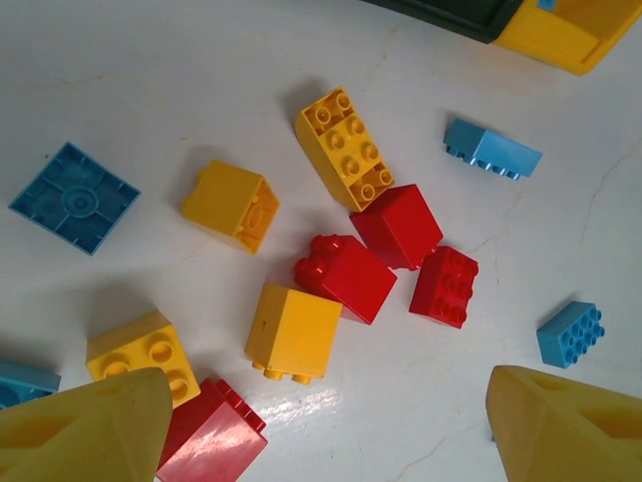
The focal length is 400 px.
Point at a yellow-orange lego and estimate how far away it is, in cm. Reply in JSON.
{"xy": [233, 201], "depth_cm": 17.7}
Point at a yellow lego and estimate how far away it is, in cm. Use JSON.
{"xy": [333, 136], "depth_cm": 20.8}
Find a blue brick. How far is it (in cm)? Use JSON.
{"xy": [76, 200], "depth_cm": 15.3}
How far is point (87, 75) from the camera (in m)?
0.172
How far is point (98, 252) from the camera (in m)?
0.173
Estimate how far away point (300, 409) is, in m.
0.222
